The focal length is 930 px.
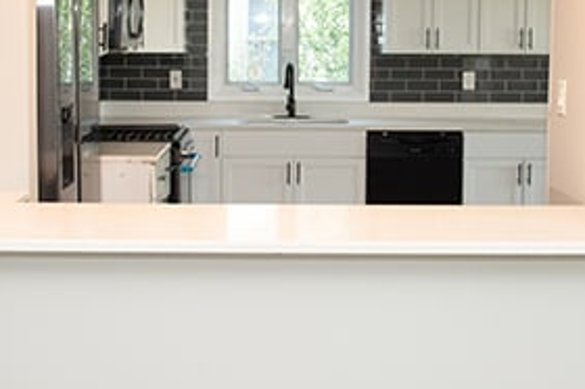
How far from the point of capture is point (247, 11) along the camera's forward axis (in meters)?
6.39

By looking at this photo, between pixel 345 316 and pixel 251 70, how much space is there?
13.4 feet

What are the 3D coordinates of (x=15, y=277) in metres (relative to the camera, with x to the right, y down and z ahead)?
(-0.76, 0.22, 2.53)

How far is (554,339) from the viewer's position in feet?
8.52

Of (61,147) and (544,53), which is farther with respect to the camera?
(544,53)

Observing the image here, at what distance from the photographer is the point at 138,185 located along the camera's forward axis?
168 inches

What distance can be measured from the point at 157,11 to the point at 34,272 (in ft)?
12.1

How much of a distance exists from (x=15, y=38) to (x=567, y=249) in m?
1.91

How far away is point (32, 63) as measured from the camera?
319 cm

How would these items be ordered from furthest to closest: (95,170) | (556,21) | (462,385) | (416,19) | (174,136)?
(416,19) > (174,136) > (95,170) > (556,21) > (462,385)

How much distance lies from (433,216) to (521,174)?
342 centimetres

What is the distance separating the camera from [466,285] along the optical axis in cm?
257

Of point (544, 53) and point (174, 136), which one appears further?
point (544, 53)

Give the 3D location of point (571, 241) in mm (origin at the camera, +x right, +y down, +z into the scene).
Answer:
(710, 117, 2424)

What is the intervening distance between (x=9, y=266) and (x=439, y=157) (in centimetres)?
388

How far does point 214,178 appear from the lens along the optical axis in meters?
5.99

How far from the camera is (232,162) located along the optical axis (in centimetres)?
599

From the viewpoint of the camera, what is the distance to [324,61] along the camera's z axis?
21.1 ft

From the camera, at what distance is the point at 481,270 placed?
8.40 feet

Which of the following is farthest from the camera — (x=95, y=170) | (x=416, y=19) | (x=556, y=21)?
(x=416, y=19)

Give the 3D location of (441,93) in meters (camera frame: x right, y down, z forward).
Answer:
(1.03, -0.70, 6.42)

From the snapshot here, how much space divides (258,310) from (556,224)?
858 millimetres

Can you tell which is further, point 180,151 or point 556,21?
point 180,151
